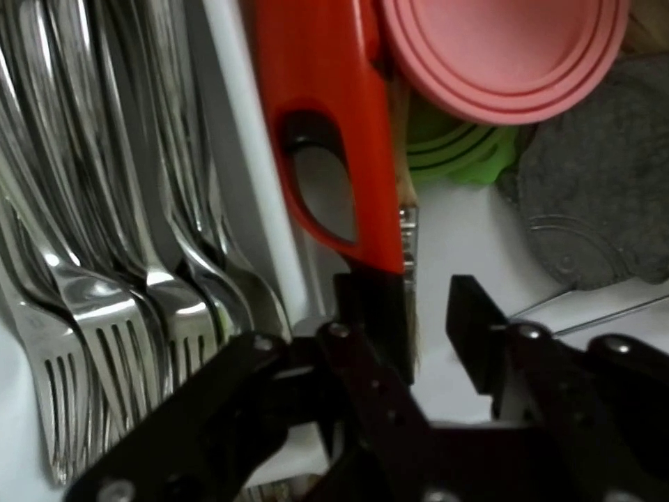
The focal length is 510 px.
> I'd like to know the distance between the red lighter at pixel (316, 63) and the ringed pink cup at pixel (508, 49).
2.7 inches
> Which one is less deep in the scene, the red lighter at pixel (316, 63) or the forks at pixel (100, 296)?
the red lighter
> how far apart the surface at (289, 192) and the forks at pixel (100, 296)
3.2 inches
